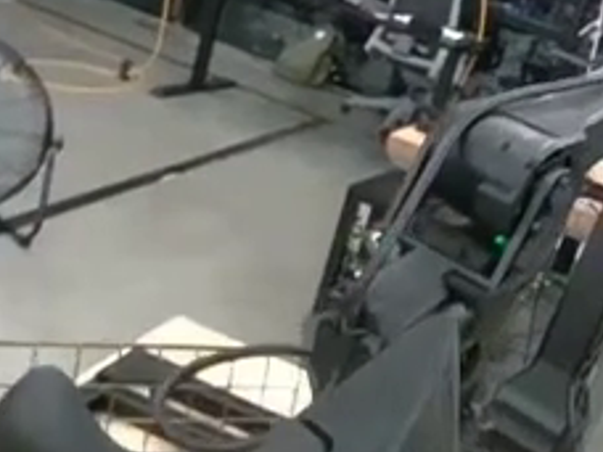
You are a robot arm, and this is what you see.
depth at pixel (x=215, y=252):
3.23 metres
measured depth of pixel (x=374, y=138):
5.10 metres
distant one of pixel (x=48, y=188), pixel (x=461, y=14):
pixel (x=461, y=14)
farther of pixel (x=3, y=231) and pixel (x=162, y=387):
pixel (x=3, y=231)
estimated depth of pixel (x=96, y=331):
2.59 metres
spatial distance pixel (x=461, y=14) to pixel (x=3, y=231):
2.60 metres
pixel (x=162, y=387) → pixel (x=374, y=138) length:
4.36 metres
